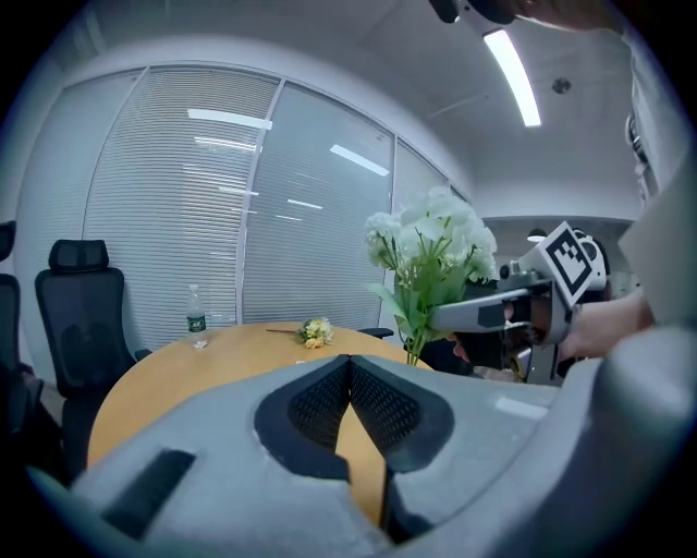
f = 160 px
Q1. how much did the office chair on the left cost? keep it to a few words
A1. can't tell from the photo

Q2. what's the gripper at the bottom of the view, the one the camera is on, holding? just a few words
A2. nothing, its jaws are empty

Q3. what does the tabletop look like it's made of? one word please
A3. wood

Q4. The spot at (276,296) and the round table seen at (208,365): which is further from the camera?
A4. the spot at (276,296)

